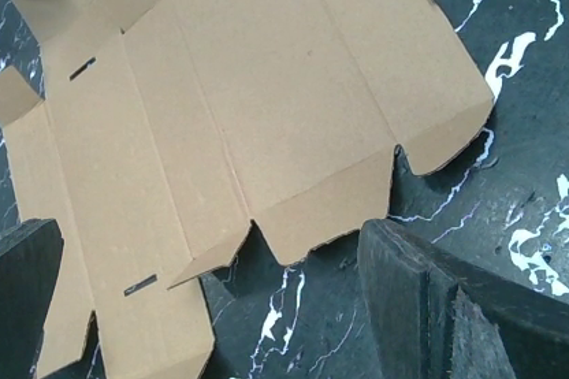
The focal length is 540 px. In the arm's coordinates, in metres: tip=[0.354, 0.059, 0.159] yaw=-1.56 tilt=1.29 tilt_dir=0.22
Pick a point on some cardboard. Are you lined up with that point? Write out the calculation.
Cardboard: pixel (211, 108)
Going straight down, the gripper lands at: (382, 285)
Gap right in the image ~ -0.102 m
Gap up in the image ~ 0.121 m
Image right, in the arm's axes = (cos(yaw), sin(yaw)) = (cos(-1.56), sin(-1.56)) = (0.011, -1.000)
Image up, in the arm's axes = (-sin(yaw), cos(yaw)) = (1.000, 0.011)
Move = gap right * image right + gap up * image up = -0.102 * (0.011, -1.000) + 0.121 * (1.000, 0.011) = (0.120, 0.103) m
Target = tip + move = (0.354, 0.059) + (0.120, 0.103) = (0.474, 0.162) m
Distance to move = sqrt(0.120**2 + 0.103**2) = 0.158 m
Lined up (within 0.02 m)? 0.158 >= 0.02, so no
